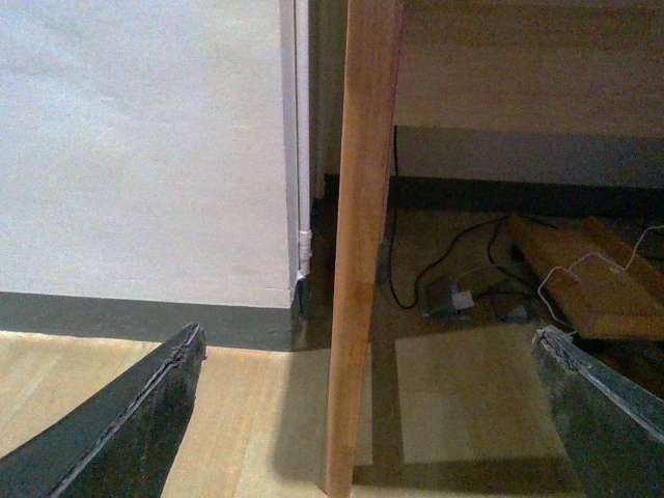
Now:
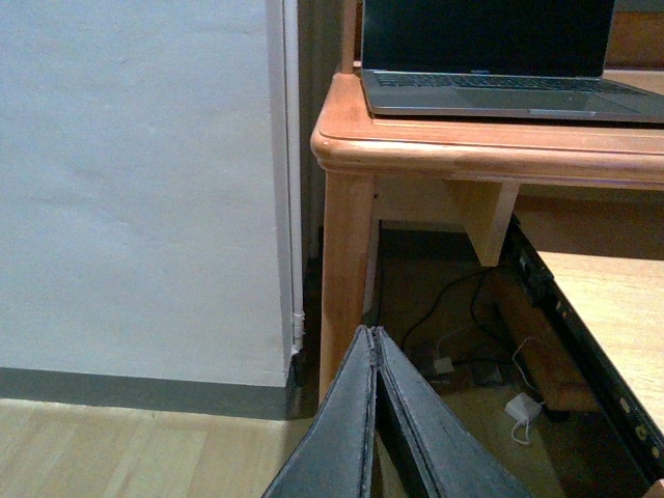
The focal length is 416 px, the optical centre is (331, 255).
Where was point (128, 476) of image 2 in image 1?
hidden
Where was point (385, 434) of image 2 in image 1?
on the gripper
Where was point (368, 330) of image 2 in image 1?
on the gripper
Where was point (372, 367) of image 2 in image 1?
on the gripper
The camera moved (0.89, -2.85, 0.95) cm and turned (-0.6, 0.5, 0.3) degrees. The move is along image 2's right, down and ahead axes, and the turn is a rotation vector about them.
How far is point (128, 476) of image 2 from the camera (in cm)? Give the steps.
Same point in image 1: hidden, so can't triangulate
Estimated depth ~ 83.1 cm
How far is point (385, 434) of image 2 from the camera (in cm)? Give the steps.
Same point in image 1: it moves with the camera, so can't triangulate
Estimated depth ~ 8.0 cm
